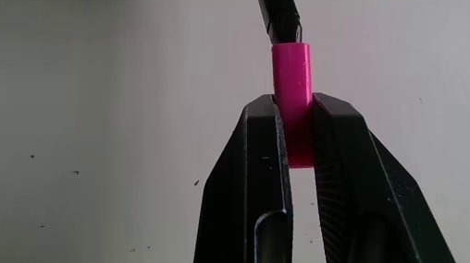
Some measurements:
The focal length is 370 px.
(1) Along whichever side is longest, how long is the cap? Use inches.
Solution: ~1.2 inches
